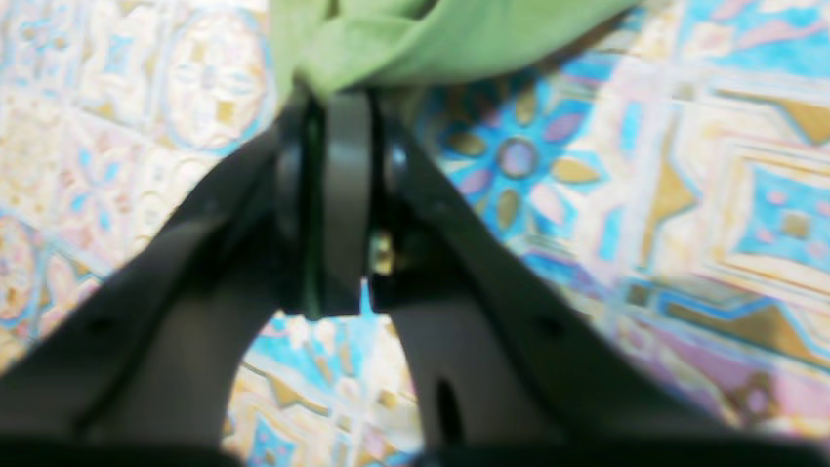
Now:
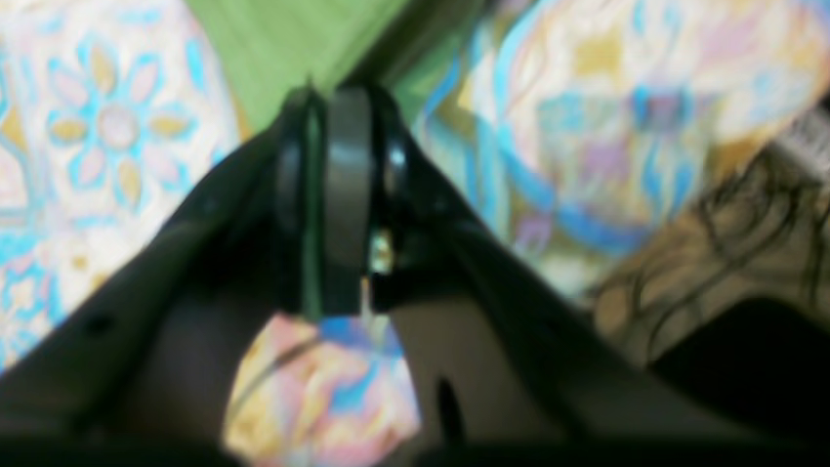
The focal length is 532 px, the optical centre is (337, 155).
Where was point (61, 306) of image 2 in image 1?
hidden
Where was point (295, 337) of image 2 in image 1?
hidden
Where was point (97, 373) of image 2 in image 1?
on the gripper
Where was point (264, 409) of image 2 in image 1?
hidden
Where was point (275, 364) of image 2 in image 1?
hidden
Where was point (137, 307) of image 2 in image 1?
on the gripper
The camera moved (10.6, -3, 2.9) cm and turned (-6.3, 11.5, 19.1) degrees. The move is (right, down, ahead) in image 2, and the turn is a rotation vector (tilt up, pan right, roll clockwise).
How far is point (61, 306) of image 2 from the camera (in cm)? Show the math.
Same point in image 1: hidden, so can't triangulate
Depth by eye ≈ 22.8 cm
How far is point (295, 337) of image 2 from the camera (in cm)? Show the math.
Same point in image 1: hidden, so can't triangulate
Depth by eye ≈ 19.4 cm
